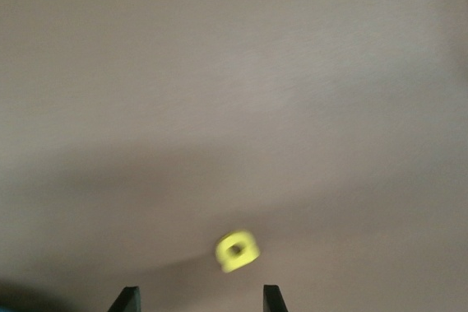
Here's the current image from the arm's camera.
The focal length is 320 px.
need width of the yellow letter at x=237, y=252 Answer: It's about 3.2 cm across.
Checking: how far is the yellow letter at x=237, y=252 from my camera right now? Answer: That's 23.7 cm.
